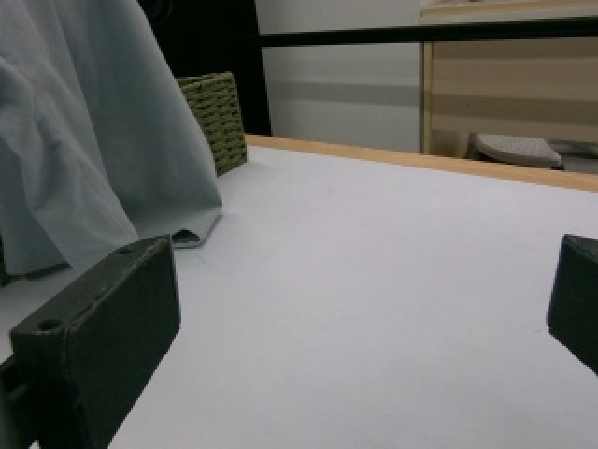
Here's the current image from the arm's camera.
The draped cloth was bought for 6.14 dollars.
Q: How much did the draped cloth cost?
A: The draped cloth cost 6.14 dollars.
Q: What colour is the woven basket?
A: Green
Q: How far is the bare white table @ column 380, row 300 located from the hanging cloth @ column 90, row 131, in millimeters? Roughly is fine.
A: 261mm
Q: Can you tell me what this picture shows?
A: A grey-blue cloth drapes over a woven basket on a mostly empty white surface, with two dark gripper fingers in the foreground.
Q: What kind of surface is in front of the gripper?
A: It is a plain white tabletop with a light wood-coloured edge.
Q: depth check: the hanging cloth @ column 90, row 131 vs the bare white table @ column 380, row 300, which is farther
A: the hanging cloth
